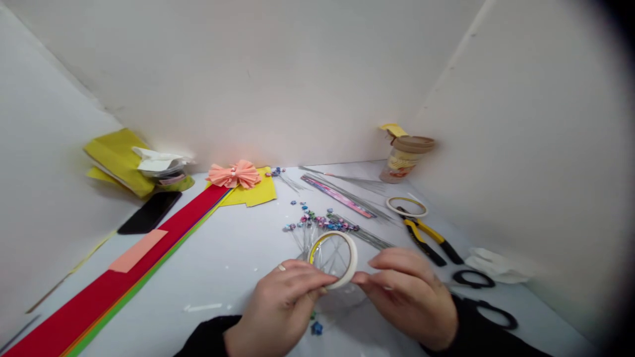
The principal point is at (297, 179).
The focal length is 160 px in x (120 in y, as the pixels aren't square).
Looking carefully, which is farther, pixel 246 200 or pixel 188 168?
pixel 188 168

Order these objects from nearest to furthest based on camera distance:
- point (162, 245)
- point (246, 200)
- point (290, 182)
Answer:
point (162, 245) < point (246, 200) < point (290, 182)

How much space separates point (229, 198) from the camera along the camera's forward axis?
0.442 meters

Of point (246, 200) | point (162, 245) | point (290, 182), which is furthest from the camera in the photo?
point (290, 182)

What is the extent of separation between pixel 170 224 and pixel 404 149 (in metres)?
0.616

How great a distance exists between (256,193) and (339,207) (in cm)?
24.0

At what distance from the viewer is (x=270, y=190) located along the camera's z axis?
0.465 m

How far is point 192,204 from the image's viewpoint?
0.417 metres

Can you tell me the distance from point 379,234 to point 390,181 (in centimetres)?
23.1

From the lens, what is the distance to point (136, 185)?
1.311 ft

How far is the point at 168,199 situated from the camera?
19.53 inches

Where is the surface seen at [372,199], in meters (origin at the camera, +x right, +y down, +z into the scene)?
(0.206, 0.075, 0.430)

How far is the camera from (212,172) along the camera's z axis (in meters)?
0.438

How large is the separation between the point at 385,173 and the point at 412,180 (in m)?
0.082

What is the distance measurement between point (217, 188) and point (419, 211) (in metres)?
0.545

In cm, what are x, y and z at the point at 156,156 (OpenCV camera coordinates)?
(-41.9, -8.9, 46.4)

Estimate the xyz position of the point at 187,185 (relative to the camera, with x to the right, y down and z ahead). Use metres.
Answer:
(-0.348, 0.030, 0.496)

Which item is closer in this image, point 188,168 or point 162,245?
point 162,245

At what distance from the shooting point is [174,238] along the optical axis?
1.101 feet

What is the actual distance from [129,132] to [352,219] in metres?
0.636

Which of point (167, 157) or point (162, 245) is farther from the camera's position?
point (167, 157)

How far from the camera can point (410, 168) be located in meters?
0.432

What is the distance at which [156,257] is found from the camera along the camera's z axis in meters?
0.304
